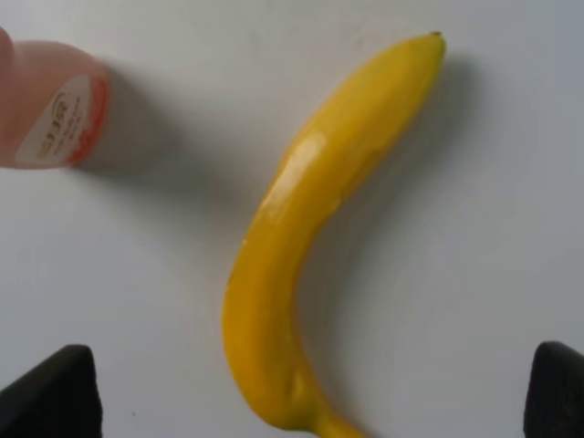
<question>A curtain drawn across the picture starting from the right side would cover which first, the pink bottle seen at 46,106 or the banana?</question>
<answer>The banana</answer>
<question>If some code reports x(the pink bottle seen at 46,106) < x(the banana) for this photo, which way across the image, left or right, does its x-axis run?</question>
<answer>Right</answer>
